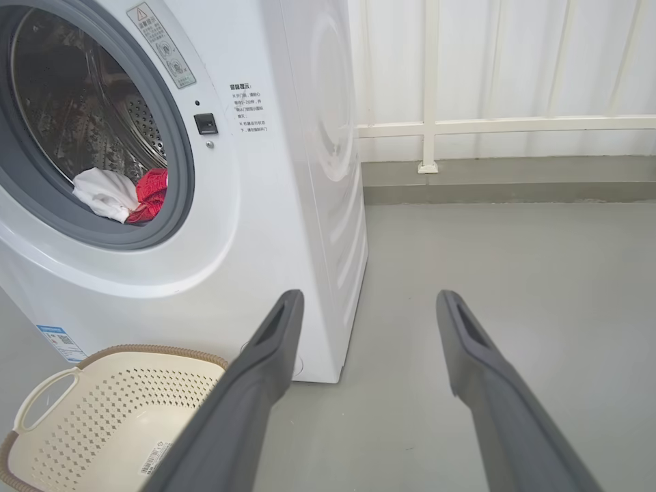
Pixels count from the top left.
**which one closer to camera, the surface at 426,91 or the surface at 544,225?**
surface at 544,225

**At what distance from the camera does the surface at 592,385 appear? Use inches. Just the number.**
20.8

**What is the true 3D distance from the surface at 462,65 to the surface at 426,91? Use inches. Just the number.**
5.8

